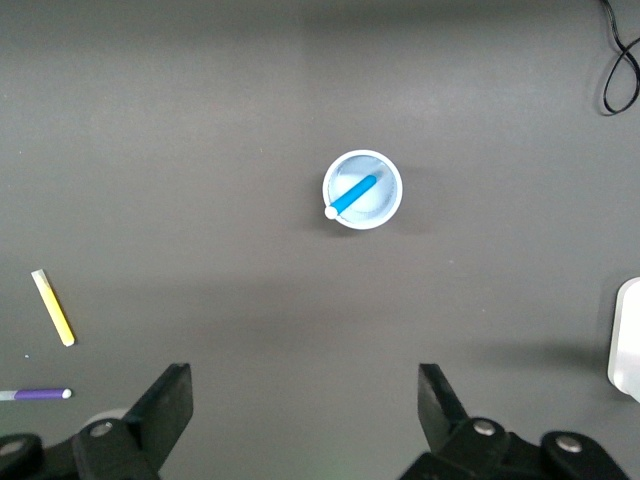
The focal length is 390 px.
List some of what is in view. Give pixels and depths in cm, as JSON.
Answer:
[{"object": "marker", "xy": [351, 195], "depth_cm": 45.6}]

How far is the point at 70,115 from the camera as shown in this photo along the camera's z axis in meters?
0.564

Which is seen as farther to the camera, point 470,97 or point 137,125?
point 137,125

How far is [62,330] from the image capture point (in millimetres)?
629

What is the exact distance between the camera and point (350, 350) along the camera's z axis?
59.0 cm

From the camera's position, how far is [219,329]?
0.606 metres

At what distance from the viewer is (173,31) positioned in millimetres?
524

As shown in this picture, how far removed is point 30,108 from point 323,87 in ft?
1.436

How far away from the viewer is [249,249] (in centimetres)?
57.4

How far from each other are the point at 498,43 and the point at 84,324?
74.1 centimetres

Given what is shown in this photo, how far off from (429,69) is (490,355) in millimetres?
412

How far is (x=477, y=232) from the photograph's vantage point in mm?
534

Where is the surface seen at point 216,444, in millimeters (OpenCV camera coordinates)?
(-180, 344, 651)

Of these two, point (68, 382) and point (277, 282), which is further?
point (68, 382)

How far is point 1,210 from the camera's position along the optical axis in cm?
60.7

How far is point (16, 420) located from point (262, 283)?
53.5 centimetres

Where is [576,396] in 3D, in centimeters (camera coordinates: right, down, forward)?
(37.5, 22.9, 56.5)

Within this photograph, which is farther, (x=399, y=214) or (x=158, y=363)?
(x=158, y=363)
